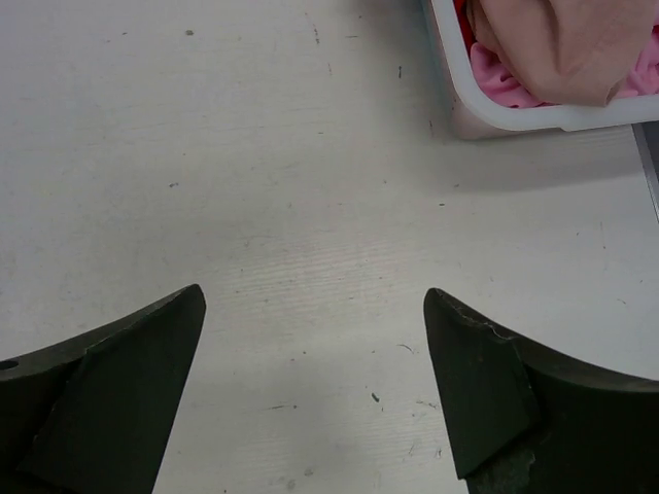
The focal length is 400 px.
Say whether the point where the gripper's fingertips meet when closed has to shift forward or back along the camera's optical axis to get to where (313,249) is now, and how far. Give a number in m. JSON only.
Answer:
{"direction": "forward", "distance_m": 0.177}

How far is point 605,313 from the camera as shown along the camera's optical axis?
1.096 ft

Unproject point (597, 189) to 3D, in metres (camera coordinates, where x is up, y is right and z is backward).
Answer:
(0.056, 0.237, -0.353)

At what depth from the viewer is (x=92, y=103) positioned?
1.102 feet

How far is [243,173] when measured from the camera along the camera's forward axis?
1.095 feet

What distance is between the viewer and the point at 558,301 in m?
0.333

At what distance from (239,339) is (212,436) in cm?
7.4

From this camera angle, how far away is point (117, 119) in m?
0.335

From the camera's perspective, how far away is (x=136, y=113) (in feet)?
1.105

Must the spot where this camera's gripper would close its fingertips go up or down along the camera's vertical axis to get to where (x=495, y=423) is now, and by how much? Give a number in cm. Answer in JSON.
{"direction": "down", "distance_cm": 2.2}

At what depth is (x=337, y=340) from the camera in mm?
316

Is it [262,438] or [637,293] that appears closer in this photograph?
[262,438]

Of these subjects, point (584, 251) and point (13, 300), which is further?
point (584, 251)

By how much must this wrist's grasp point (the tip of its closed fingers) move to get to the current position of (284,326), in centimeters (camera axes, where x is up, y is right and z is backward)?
(-4.1, -2.9, -16.5)

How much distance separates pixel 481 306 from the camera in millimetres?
328

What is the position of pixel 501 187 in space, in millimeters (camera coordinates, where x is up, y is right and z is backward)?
(57, 149, -347)

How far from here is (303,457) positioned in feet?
0.982

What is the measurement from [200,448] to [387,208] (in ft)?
0.772

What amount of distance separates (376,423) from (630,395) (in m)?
0.279

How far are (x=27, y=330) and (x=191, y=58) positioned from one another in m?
0.258

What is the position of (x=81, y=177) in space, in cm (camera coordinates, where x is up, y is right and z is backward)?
(6.2, -20.1, -32.5)

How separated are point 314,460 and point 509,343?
25.0cm

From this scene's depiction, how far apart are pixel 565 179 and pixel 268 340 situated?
11.45 inches

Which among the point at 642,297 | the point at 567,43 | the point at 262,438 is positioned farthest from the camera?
the point at 642,297

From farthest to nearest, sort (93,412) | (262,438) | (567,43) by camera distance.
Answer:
(262,438) → (567,43) → (93,412)

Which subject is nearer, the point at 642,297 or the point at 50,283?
the point at 50,283

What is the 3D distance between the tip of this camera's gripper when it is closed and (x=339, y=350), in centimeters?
17.6
